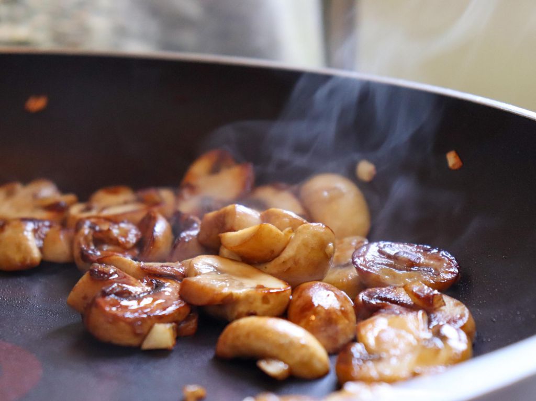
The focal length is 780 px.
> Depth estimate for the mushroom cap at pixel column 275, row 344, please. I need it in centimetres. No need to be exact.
Around 23 cm.
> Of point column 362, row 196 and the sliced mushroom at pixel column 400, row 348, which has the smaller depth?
The sliced mushroom at pixel column 400, row 348.
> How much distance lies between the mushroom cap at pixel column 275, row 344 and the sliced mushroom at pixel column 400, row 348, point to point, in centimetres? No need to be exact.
Around 4 cm.
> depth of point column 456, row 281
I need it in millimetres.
Around 282 mm.
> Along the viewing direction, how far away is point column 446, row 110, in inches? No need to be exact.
Around 12 in.
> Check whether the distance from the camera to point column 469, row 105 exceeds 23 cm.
Yes.
